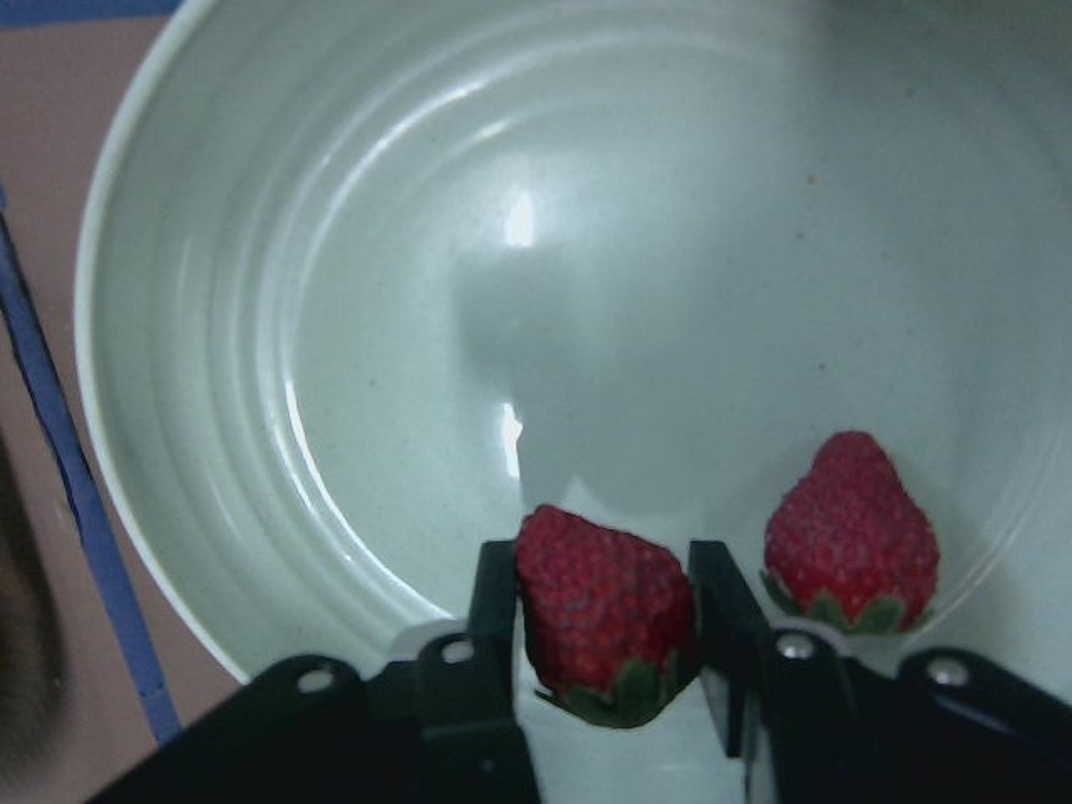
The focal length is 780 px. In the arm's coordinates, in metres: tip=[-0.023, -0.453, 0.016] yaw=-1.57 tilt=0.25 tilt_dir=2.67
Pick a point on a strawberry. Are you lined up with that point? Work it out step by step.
Strawberry: at (607, 608)
Spot straight below the gripper: (605, 589)
Offset right in the picture ≈ 0.001 m
Offset up in the picture ≈ 0.015 m (as if seen from straight overhead; perspective puts the point's pixel below the landing spot)
Picture right, in the arm's axes = (cos(yaw), sin(yaw)) = (cos(-1.57), sin(-1.57)) = (0.001, -1.000)
Picture up, in the arm's axes = (-sin(yaw), cos(yaw)) = (1.000, 0.001)
Move = offset right × picture right + offset up × picture up = 0.001 × (0.001, -1.000) + 0.015 × (1.000, 0.001) = (0.015, -0.001) m
New position = tip + move = (-0.023, -0.453) + (0.015, -0.001) = (-0.008, -0.454) m
Distance to move = √(0.015² + (-0.001)²) = 0.015 m
Lined up (within 0.02 m)? 0.015 < 0.02, so yes
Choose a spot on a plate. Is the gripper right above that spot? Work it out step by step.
Plate: at (620, 319)
Spot straight below the gripper: (605, 589)
Offset right in the picture ≈ 0.001 m
Offset up in the picture ≈ 0.054 m
Picture right, in the arm's axes = (cos(yaw), sin(yaw)) = (cos(-1.57), sin(-1.57)) = (0.001, -1.000)
Picture up, in the arm's axes = (-sin(yaw), cos(yaw)) = (1.000, 0.001)
Move = offset right × picture right + offset up × picture up = 0.001 × (0.001, -1.000) + 0.054 × (1.000, 0.001) = (0.054, -0.001) m
New position = tip + move = (-0.023, -0.453) + (0.054, -0.001) = (0.031, -0.454) m
Distance to move = √(0.054² + (-0.001)²) = 0.054 m
Lined up (within 0.02 m)? 0.054 ≥ 0.02, so no
